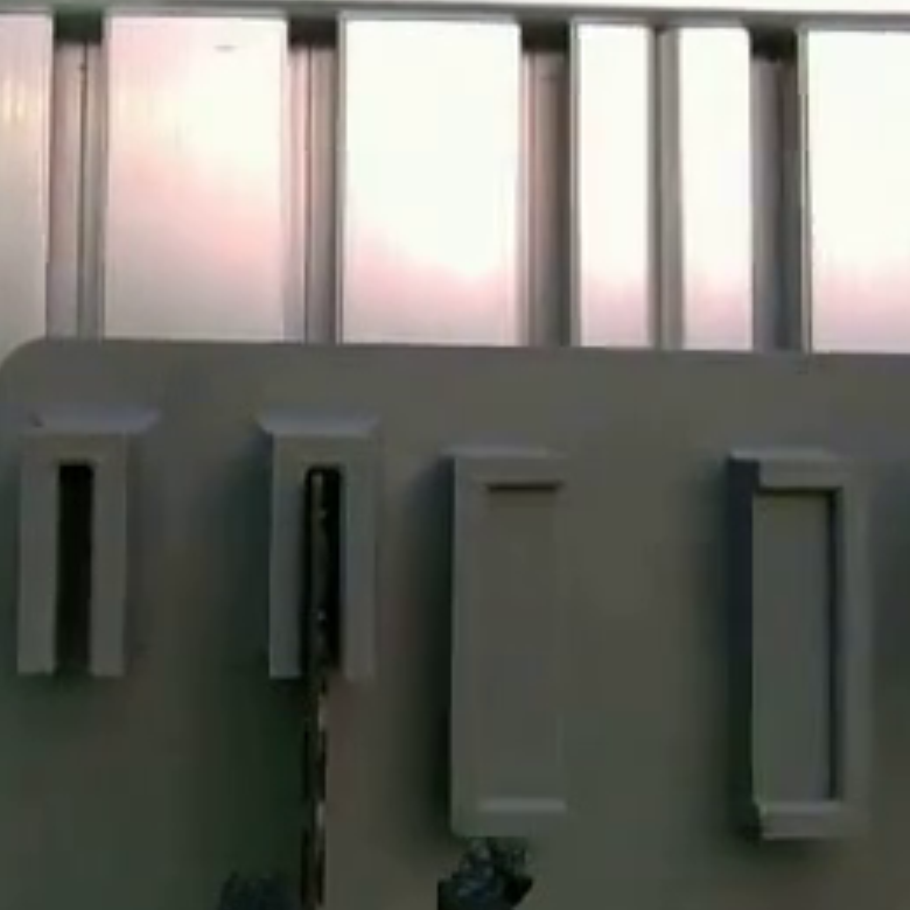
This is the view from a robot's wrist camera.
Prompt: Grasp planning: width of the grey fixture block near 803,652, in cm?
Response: 2.0

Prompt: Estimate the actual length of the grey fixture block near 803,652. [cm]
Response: 5.9

